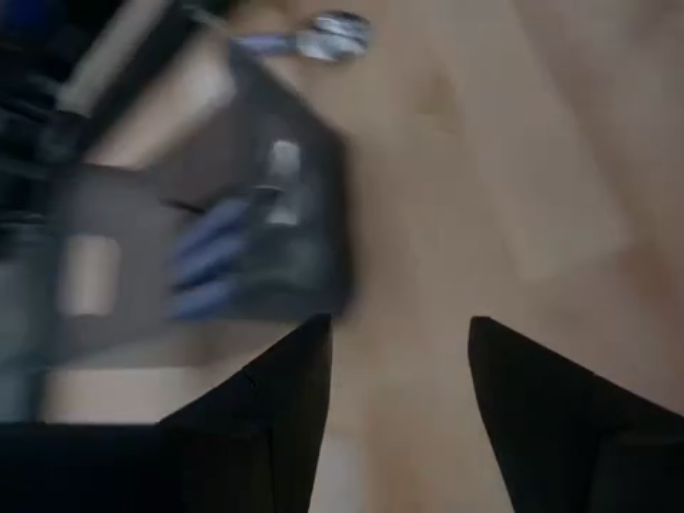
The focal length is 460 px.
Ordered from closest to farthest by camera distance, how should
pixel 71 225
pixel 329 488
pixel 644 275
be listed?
pixel 644 275 < pixel 329 488 < pixel 71 225

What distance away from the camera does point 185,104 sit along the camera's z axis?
0.421 meters

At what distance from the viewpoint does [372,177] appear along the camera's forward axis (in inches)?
9.80

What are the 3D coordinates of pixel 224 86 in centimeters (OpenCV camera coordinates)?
(-9.6, -13.9, 38.2)

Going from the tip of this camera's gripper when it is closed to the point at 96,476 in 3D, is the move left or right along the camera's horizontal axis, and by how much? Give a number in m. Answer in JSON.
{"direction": "left", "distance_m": 0.035}

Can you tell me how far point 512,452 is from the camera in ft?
0.269

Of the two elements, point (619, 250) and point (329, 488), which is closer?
point (619, 250)

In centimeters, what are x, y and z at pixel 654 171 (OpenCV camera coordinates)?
(11.2, -3.0, 15.8)

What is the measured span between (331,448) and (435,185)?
5.32 inches

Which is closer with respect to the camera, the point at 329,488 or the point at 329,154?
the point at 329,488

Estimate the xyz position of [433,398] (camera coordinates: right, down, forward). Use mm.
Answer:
(39, 60, 191)

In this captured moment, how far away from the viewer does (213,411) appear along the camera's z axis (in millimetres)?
62

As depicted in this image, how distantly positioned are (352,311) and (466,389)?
2.84 inches

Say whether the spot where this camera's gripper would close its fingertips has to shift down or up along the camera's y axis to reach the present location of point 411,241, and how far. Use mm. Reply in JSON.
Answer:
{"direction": "up", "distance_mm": 27}

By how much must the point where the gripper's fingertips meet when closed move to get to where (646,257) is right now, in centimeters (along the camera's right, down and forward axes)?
(8.9, -2.0, 4.5)

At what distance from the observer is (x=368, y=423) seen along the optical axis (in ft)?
0.687

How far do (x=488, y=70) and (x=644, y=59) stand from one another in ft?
0.220

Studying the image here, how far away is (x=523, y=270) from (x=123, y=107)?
18.80 inches

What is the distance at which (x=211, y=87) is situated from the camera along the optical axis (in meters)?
0.397

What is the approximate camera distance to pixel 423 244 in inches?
8.49

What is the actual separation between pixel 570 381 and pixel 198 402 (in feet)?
0.183

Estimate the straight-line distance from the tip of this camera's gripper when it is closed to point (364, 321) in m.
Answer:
0.119

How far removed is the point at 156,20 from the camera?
0.479 m

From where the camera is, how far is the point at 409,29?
0.259 meters

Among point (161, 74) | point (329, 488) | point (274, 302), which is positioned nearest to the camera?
point (329, 488)

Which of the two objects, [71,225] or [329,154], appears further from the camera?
[71,225]

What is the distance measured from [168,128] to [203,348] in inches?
8.88
